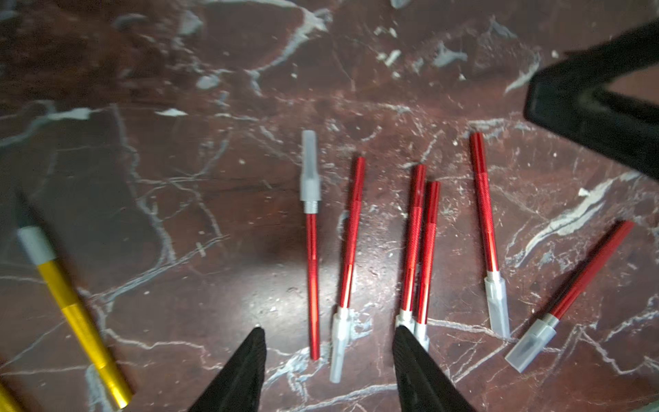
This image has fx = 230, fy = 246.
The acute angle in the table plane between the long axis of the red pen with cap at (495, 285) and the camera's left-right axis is 79°.
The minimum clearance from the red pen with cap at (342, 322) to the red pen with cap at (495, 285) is 7.9 centimeters.
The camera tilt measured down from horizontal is 80°.
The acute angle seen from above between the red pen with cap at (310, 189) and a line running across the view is 89°.
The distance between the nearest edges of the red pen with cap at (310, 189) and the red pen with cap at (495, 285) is 10.8 centimeters.
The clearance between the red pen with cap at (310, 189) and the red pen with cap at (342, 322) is 0.9 centimeters.
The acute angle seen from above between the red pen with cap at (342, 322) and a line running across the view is 85°.
